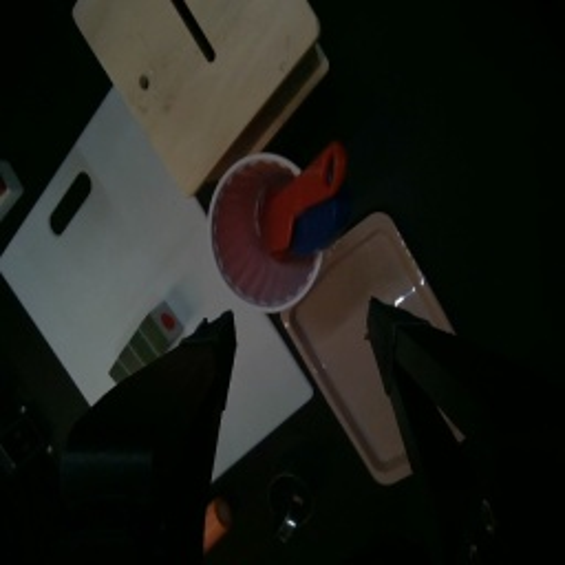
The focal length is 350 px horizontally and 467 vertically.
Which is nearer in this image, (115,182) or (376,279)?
(376,279)

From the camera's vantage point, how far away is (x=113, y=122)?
39.2 cm

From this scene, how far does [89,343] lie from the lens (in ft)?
1.484

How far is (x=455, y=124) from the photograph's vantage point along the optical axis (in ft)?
1.097

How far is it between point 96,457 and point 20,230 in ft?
1.582

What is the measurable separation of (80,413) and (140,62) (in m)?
0.379

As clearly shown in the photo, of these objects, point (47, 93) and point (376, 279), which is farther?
point (47, 93)

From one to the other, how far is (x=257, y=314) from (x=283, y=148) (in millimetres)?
142

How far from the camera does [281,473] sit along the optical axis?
41.0 cm

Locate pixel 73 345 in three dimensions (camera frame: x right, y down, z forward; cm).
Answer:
(-28.2, 6.2, 45.7)

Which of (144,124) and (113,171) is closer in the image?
(144,124)

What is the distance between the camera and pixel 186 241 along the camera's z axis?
40.3 cm

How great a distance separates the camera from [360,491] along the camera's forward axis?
42.3cm

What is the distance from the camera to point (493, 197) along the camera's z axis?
0.340 metres

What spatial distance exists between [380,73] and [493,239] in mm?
168

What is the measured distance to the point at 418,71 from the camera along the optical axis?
1.090ft

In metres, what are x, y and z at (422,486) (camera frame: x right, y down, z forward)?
(0.042, 0.046, 0.104)

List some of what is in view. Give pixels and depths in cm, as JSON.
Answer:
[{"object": "cup", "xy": [241, 243], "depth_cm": 34.2}]
